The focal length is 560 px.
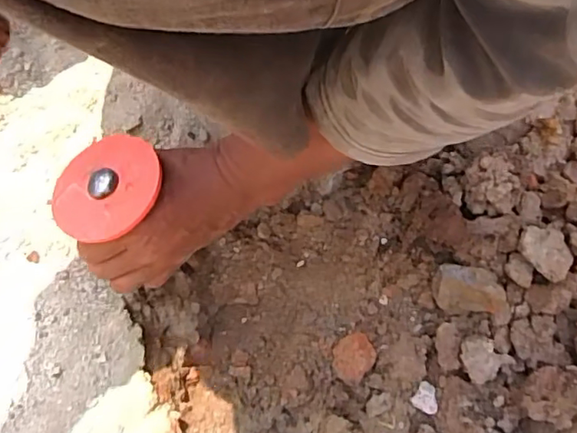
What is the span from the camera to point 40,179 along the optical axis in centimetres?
46.6

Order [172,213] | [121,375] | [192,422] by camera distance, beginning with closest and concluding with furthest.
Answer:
[172,213] → [121,375] → [192,422]

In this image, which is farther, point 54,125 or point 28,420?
point 54,125

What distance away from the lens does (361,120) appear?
298 millimetres

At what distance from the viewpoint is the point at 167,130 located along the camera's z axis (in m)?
0.48

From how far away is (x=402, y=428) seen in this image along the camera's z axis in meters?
0.50

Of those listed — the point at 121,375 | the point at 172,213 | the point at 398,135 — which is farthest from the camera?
the point at 121,375

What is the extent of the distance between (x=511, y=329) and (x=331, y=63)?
12.13 inches

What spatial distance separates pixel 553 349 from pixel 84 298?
0.38 meters

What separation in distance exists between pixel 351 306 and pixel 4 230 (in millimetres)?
301

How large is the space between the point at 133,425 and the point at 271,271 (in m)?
0.18

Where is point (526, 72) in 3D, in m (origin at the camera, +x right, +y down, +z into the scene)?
(0.092, -0.055, 0.207)

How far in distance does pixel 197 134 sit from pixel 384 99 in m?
0.23

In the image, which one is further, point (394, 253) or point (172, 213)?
point (394, 253)

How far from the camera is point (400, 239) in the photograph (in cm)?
52.0

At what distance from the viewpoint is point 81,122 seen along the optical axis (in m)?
0.48

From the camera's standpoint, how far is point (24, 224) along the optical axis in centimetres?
45.4

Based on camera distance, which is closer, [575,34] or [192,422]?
[575,34]

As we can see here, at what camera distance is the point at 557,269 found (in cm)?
45.4

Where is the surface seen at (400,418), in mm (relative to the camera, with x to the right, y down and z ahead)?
(102, 179, 506)

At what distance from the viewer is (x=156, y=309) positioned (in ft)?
1.54

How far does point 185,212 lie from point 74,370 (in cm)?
14.3

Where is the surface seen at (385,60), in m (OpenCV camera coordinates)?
(0.047, -0.075, 0.264)
